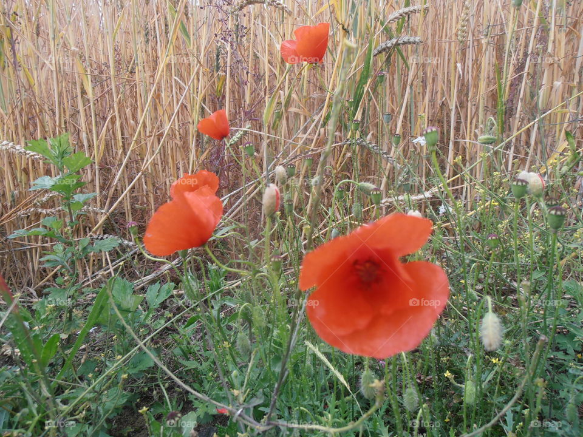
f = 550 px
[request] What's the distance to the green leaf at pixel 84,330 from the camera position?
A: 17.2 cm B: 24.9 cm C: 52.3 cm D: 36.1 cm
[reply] D
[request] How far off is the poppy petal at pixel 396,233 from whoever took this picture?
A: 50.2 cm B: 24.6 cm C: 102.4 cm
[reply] B
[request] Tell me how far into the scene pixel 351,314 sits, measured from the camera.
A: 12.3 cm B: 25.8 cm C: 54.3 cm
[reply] B
